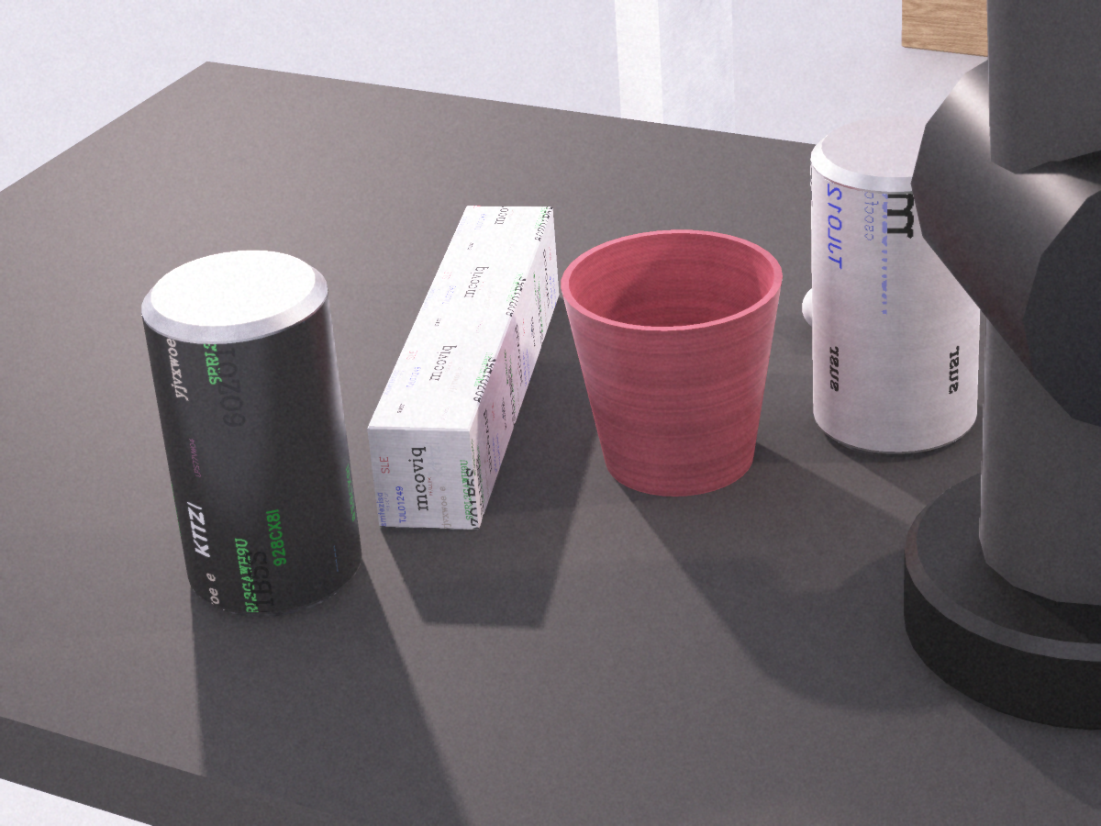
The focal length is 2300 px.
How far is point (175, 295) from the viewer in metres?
0.810

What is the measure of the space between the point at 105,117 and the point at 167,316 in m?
2.850

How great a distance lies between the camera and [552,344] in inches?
40.06

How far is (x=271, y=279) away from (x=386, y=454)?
0.316 feet

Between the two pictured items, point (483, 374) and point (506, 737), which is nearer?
point (506, 737)

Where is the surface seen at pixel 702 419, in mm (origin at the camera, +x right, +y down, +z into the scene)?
(58, 3, 879)

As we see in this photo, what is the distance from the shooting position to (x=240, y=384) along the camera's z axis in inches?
31.32

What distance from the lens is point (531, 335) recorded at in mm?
991

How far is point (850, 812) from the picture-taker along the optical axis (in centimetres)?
73.3

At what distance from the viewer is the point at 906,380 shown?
2.934 ft

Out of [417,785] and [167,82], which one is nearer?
[417,785]

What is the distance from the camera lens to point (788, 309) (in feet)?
3.383

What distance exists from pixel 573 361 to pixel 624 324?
0.147 m

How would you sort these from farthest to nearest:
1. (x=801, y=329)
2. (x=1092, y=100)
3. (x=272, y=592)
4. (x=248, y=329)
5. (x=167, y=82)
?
1. (x=167, y=82)
2. (x=801, y=329)
3. (x=272, y=592)
4. (x=248, y=329)
5. (x=1092, y=100)

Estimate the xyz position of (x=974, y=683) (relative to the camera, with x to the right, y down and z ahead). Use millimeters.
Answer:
(142, 90, 769)

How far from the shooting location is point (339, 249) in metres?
1.116

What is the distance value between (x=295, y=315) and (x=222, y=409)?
0.138 ft

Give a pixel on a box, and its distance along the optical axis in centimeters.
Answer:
(464, 371), 90.7 centimeters
